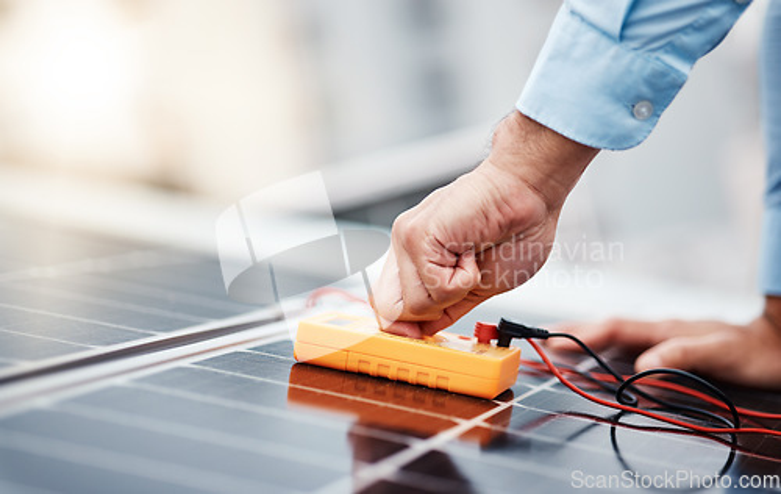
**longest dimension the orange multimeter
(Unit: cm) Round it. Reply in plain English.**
Somewhere around 13 cm.

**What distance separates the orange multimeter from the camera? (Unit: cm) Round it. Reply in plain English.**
Depth: 70 cm.

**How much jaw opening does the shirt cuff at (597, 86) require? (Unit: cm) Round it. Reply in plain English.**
Maybe 8 cm.

